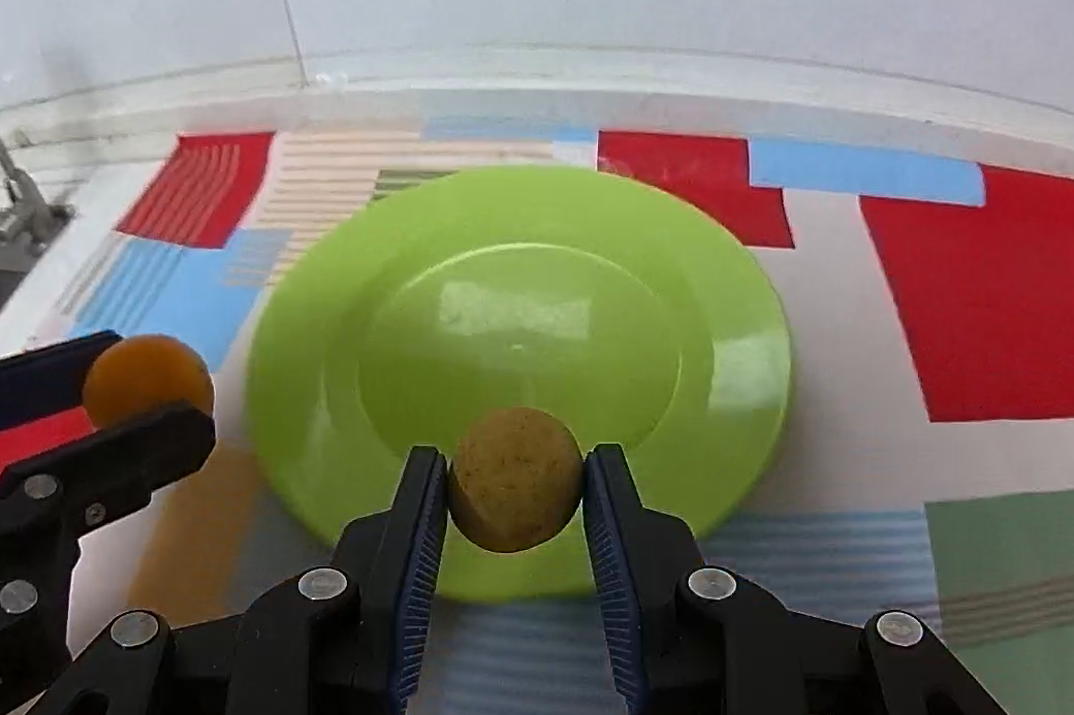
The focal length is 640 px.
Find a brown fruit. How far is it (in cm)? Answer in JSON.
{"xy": [516, 479], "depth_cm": 11.1}
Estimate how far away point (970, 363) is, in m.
0.238
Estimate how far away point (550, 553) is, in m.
0.188
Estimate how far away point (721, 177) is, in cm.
33.2
